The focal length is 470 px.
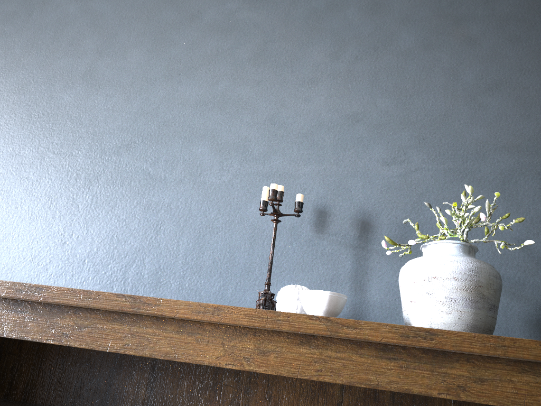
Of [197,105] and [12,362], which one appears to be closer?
[12,362]

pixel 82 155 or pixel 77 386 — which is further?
pixel 82 155

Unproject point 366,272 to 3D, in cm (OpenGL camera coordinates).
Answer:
(31, -20, -149)

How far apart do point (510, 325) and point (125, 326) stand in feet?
3.54

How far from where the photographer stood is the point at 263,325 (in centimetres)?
102

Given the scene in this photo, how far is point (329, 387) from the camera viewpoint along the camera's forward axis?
4.44 feet

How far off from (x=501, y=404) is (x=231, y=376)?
29.7 inches

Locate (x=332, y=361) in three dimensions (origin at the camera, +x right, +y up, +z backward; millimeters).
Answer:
(134, -328, -1015)

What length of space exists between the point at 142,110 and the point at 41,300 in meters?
0.93

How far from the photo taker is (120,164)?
69.7 inches

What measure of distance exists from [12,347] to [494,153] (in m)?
1.72

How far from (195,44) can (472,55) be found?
3.47ft

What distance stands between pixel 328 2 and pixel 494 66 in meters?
0.68

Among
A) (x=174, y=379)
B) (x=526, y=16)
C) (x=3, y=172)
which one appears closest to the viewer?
(x=174, y=379)

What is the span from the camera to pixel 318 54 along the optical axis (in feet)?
5.86

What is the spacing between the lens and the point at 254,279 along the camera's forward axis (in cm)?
154

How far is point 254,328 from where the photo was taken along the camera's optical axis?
3.50ft

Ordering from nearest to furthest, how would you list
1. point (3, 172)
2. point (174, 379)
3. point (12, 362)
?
point (174, 379) < point (12, 362) < point (3, 172)

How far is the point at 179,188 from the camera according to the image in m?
1.70

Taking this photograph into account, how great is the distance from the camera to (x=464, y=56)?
1681mm

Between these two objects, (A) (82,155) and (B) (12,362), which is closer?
(B) (12,362)

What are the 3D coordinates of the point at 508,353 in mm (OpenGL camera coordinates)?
(469, -282, -924)

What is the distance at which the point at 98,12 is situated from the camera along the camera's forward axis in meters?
2.04
